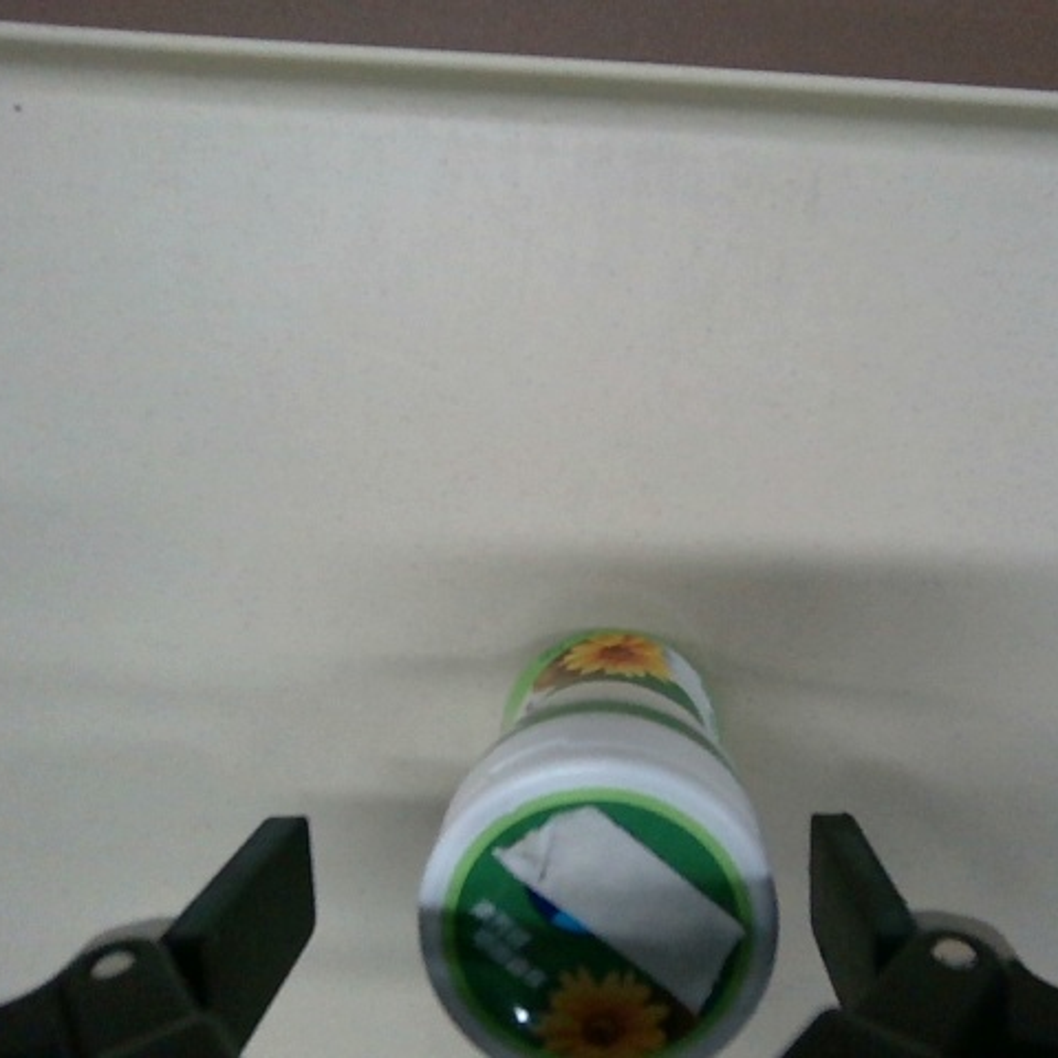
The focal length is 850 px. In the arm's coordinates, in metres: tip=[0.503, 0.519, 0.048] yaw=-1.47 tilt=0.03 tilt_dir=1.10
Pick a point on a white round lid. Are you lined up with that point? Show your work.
White round lid: pixel (596, 884)
Where the gripper would land: (565, 821)
Offset right in the image ≈ 0.008 m
Offset up in the image ≈ 0.005 m (measured parallel to the ground, though from here the point appears below the landing spot)
Image right, in the arm's axes = (cos(yaw), sin(yaw)) = (cos(-1.47), sin(-1.47)) = (0.101, -0.995)
Image up, in the arm's axes = (-sin(yaw), cos(yaw)) = (0.995, 0.101)
Move = offset right × image right + offset up × image up = 0.008 × (0.101, -0.995) + 0.005 × (0.995, 0.101) = (0.006, -0.007) m
Target = tip + move = (0.503, 0.519) + (0.006, -0.007) = (0.509, 0.512) m
Distance to move = √(0.006² + (-0.007)²) = 0.009 m
Lined up (within 0.02 m)? 0.009 < 0.02, so yes
